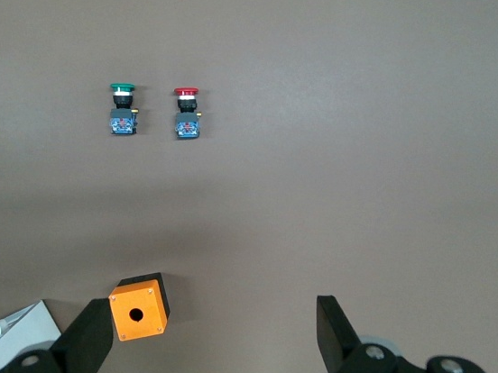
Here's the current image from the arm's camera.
how far is the red button @ (188, 114) off the gripper centerline, left or right? Report lengths in centimeters. Count left as positive. 6.2
how far is the green button @ (123, 111) off the gripper centerline, left or right? Report lengths in centimeters. Count left as positive. 16.3
how much up/down does the arm need to go, in the gripper's frame, to face the green button @ (123, 111) straight on
Report lengths in centimeters. Use signs: + is down. -11.6
i need the depth for the red button @ (188, 114)
Report lengths in centimeters. 54.4
Tell me how much farther the gripper must advance to line up with the green button @ (123, 111). Report lengths in centimeters. 39.3
Up or down from the gripper's aim in the wrist cam: how far to the red button @ (188, 114)? Report lengths in centimeters. Positive means down. -11.0
